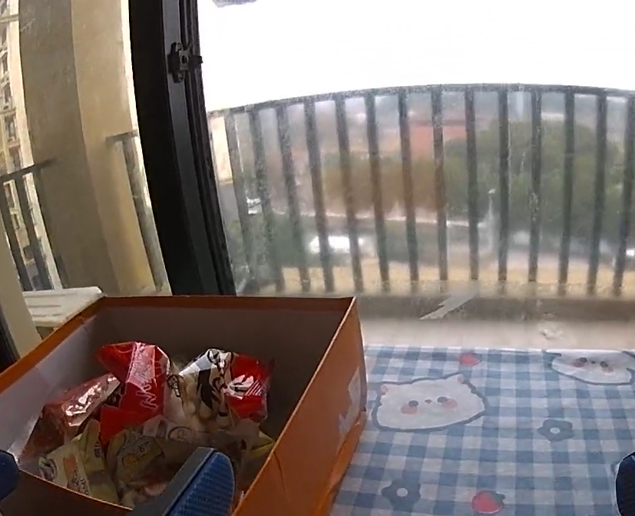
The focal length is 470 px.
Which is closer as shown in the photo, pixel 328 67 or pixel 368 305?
pixel 328 67

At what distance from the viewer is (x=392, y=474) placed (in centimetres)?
33.3

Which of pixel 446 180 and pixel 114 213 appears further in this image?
pixel 114 213

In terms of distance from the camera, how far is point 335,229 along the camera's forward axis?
721 mm

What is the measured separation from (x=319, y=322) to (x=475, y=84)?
39.9 cm

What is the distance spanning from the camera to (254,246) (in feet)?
2.55

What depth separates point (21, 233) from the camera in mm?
2316

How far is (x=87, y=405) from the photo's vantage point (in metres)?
0.32

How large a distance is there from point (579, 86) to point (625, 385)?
1.288ft

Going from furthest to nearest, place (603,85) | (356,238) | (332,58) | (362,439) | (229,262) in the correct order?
(229,262) > (356,238) > (332,58) > (603,85) > (362,439)

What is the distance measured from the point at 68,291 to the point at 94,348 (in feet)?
4.84

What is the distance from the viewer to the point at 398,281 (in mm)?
715

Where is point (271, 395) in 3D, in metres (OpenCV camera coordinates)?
(-0.046, 0.127, 0.429)

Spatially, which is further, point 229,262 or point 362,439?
point 229,262

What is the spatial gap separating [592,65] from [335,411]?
1.758ft

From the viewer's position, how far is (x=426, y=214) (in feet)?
2.17

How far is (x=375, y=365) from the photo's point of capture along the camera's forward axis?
481 mm

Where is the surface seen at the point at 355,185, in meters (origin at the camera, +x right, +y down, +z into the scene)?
(0.052, -0.106, 0.684)

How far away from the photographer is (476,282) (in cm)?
67.3

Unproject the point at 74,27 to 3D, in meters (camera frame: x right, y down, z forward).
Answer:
(-1.332, -1.216, 2.034)

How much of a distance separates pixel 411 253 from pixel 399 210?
0.07 meters

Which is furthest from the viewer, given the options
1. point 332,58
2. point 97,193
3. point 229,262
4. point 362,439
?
point 97,193

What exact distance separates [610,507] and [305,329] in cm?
27.9
